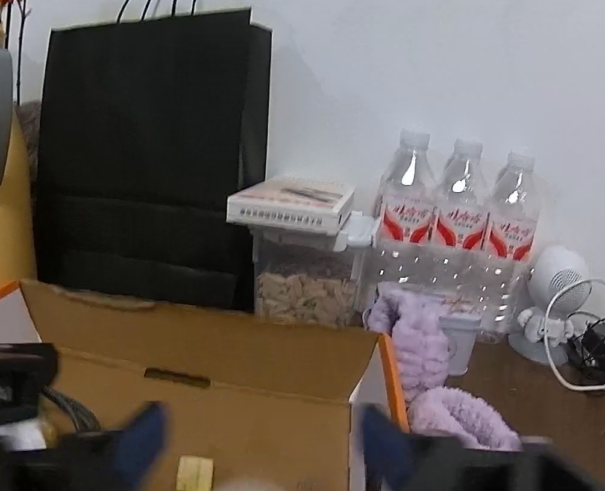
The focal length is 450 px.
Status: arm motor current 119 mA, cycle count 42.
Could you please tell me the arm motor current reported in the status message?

The reported arm motor current is 119 mA.

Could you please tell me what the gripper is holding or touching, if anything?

The gripper doesn't appear to be clearly holding or touching anything.

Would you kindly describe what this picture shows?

An open cardboard box with a small yellow block inside sits in front of a black paper bag, a clear container with a small box on top, three clear plastic bottles, fluffy purple items and a white device on a stand, all near a white wall.

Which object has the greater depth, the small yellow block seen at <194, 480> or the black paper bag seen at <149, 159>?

the black paper bag

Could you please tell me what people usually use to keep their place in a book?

A bookmark

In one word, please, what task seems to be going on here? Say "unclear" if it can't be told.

Unclear

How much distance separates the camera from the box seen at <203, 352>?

34.7 centimetres

